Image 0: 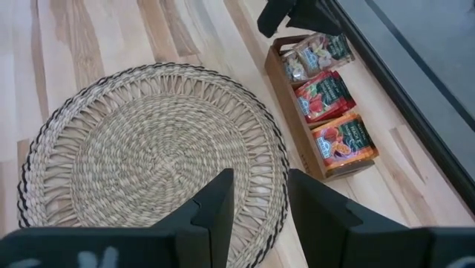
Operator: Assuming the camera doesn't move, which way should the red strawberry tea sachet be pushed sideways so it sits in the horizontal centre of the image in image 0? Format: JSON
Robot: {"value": "left"}
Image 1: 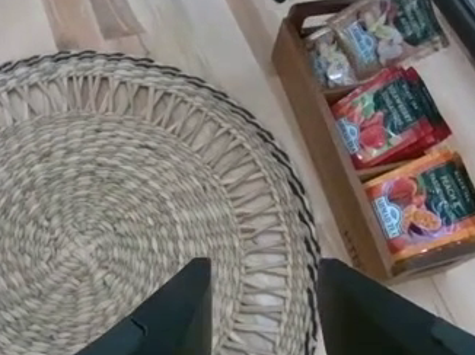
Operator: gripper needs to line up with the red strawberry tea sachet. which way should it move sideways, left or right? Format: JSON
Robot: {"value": "right"}
